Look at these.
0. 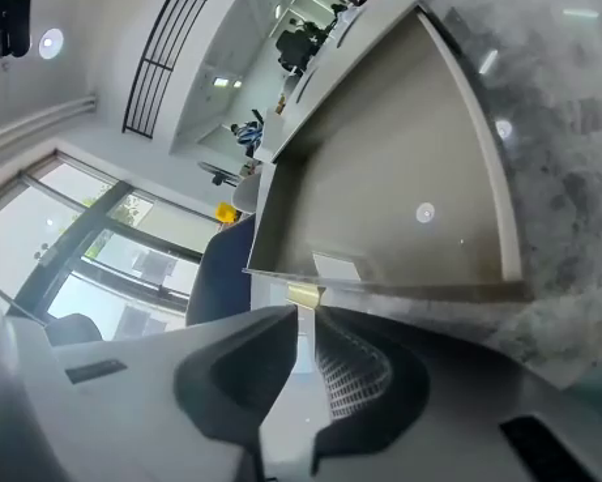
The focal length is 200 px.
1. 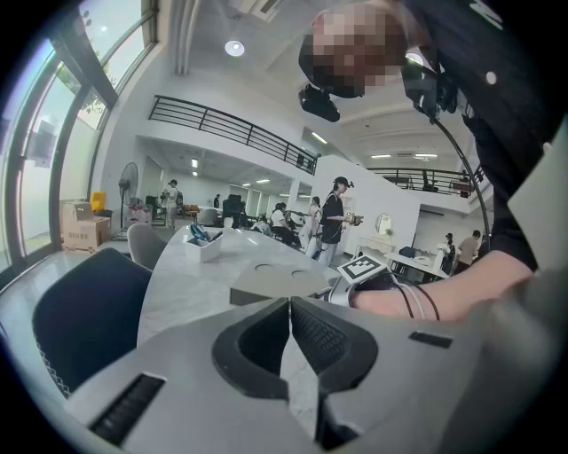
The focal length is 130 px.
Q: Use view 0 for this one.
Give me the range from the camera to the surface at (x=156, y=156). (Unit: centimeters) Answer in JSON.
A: {"estimate_cm": 330}
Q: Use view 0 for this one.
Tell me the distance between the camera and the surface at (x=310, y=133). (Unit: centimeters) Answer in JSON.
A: {"estimate_cm": 21}
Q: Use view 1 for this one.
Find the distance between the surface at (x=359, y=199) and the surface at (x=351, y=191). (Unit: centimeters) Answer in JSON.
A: {"estimate_cm": 38}
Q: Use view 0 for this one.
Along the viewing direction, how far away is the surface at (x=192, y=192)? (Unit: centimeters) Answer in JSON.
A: {"estimate_cm": 330}
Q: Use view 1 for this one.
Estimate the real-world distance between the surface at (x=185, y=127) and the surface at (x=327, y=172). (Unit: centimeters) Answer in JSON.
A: {"estimate_cm": 483}
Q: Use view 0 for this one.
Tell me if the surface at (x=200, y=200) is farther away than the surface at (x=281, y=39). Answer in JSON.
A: {"estimate": true}
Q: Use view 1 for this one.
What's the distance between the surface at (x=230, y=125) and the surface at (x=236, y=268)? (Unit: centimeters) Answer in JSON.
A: {"estimate_cm": 461}
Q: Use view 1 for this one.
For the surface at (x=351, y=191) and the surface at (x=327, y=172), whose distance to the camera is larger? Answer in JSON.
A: {"estimate": "surface at (x=327, y=172)"}
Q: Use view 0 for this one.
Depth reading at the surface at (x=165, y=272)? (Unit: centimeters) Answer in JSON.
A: {"estimate_cm": 239}
